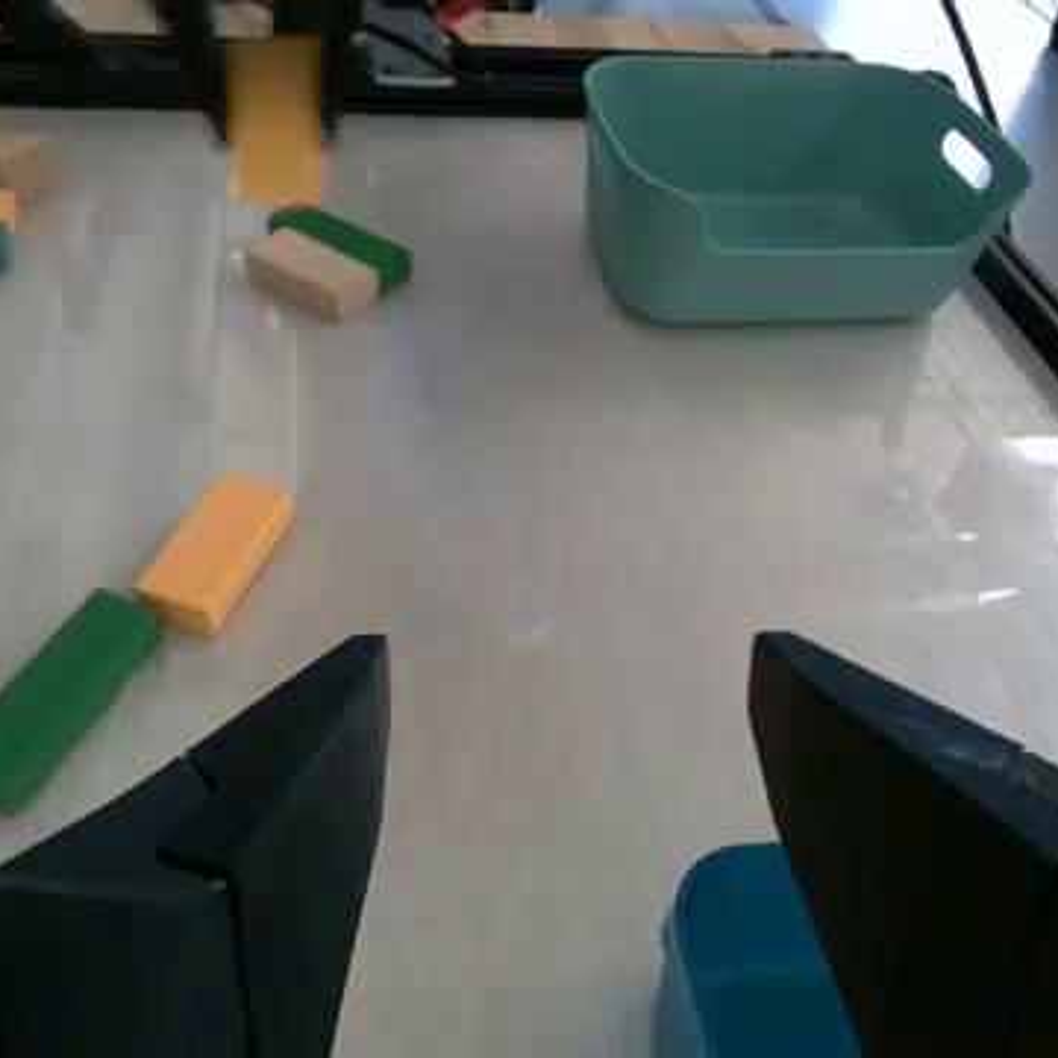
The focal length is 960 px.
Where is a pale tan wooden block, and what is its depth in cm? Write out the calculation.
Pixel: (304, 268)
Edges: (253, 247), (370, 303)
Span in pixels = √((370 - 253)² + (303 - 247)²) = 130 px
True span ≈ 6.4 cm
Distance from the camera = focal length × true span / span in pixels = 960 × 6.4 / 130 = 47.3 cm
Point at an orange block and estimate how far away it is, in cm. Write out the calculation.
Pixel: (204, 568)
Edges: (167, 619), (269, 482)
Span in pixels = √((269 - 167)² + (619 - 482)²) = 171 px
True span ≈ 6.3 cm
Distance from the camera = focal length × true span / span in pixels = 960 × 6.3 / 171 = 35.4 cm
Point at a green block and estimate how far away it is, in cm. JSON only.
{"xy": [10, 750], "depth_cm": 27.7}
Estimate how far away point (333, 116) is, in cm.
31.7
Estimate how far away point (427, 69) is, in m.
0.60
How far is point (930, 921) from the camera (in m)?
0.07
